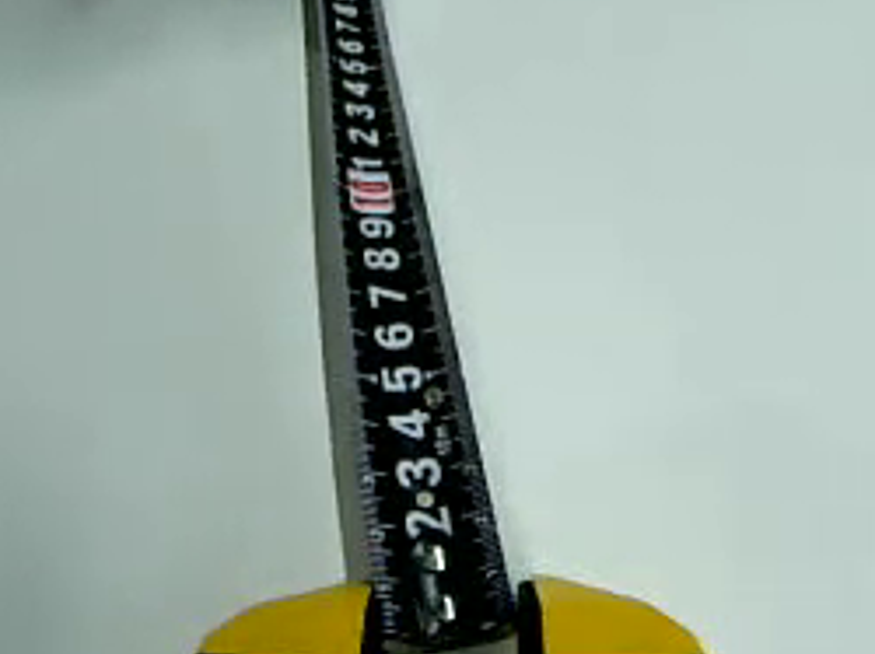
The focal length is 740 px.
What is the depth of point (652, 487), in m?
0.144
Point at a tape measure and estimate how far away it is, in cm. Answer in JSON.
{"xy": [411, 456], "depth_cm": 13.3}
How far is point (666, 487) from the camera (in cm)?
14.5
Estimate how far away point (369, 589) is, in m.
0.098
